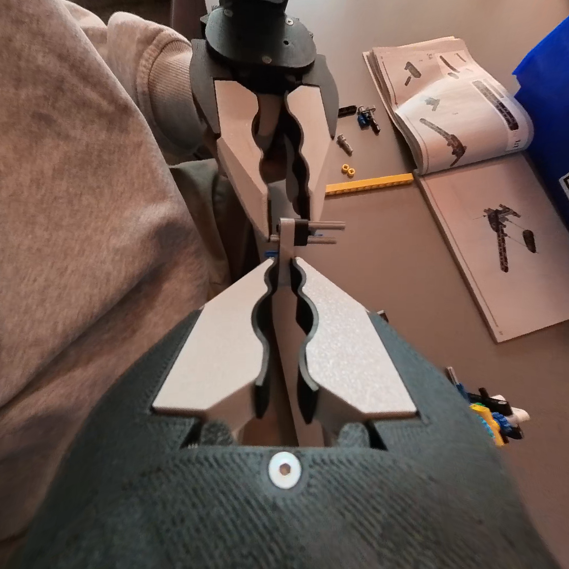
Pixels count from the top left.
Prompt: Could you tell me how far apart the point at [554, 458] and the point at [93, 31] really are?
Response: 0.541m

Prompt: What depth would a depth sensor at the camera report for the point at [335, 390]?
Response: 0.068m

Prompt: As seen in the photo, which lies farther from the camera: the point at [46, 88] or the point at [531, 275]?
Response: the point at [531, 275]

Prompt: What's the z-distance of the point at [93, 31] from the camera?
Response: 0.232m

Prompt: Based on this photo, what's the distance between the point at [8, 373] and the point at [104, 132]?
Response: 0.168m

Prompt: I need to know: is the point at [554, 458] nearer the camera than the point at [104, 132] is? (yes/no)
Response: no

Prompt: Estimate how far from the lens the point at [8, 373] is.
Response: 0.167m

